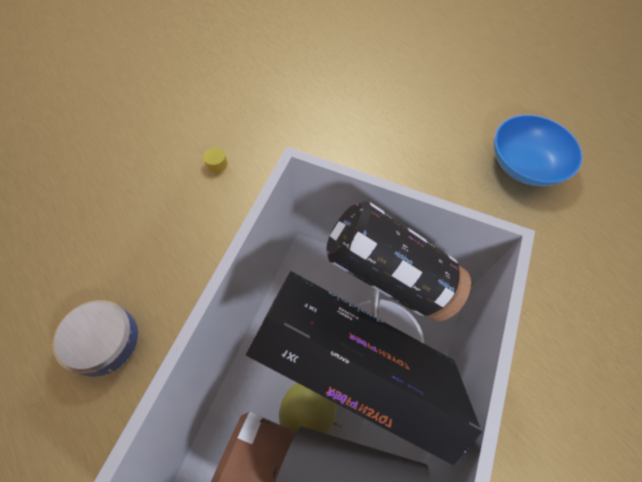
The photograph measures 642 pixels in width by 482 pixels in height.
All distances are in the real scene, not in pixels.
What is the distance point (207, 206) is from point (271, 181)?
218 millimetres

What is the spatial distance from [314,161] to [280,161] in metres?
0.04

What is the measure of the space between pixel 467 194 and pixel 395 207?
0.24 meters

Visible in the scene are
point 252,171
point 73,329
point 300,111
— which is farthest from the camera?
point 300,111

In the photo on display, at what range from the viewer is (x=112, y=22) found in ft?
2.50

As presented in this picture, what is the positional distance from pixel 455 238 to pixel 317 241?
0.656ft

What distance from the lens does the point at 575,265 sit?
0.55m

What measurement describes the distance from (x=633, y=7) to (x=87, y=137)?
108.8cm

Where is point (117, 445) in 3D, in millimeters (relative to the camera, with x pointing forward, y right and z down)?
(288, -147, 148)

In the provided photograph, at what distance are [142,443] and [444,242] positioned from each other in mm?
341

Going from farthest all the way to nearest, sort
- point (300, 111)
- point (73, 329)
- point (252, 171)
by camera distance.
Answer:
point (300, 111)
point (252, 171)
point (73, 329)

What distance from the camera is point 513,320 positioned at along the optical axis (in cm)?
33.7

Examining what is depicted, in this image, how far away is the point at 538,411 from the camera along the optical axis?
1.516 feet

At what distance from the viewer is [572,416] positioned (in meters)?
0.46

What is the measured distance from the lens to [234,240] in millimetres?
366

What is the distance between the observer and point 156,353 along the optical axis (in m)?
0.48

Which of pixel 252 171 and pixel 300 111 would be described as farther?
pixel 300 111

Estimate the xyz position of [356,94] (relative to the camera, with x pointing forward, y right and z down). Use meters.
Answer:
(0.690, 0.062, -0.254)

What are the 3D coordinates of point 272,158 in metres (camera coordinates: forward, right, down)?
(0.623, -0.075, -0.130)

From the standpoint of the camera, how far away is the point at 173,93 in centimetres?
68.1

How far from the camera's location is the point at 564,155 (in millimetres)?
615
